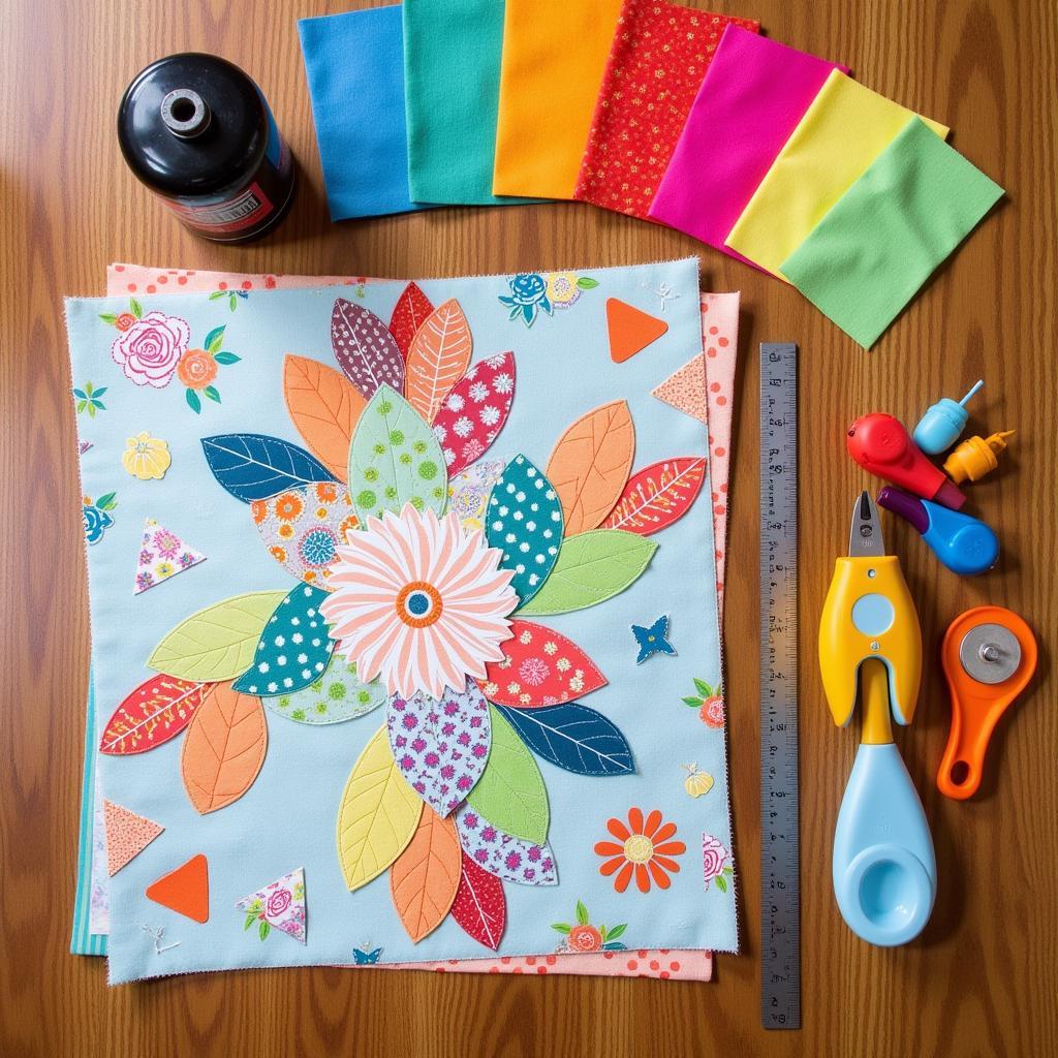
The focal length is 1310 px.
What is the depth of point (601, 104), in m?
0.588
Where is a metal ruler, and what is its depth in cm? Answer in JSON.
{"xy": [777, 696], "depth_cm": 59.5}
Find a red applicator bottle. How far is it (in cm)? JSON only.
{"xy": [899, 459], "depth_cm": 57.7}
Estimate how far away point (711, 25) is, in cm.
59.2
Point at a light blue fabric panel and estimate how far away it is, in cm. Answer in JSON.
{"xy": [332, 750], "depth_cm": 59.5}
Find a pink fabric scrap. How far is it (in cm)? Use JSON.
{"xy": [737, 133], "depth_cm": 59.2}
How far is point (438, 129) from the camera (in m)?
0.595
